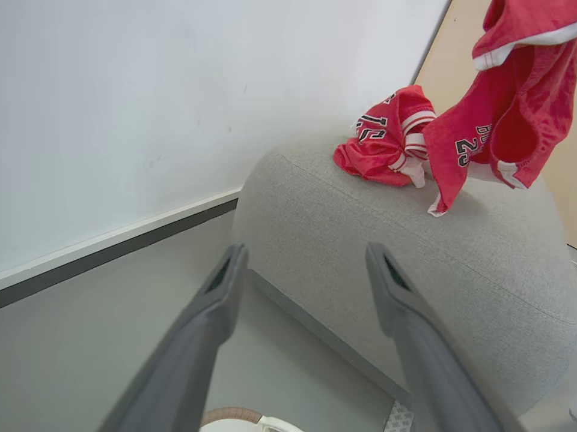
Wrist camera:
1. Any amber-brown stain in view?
No
2. Tell me the distance from the viewpoint to the garment at pixel (515, 102). A rough figure will do.
About 32cm
3. How far is the spot at (51, 251) from me, looking through this camera? A rough figure will do.
About 51cm
4. What is the direct line distance between the spot at (270, 397) and the jersey at pixel (383, 144)? A rough figure will do.
About 45cm
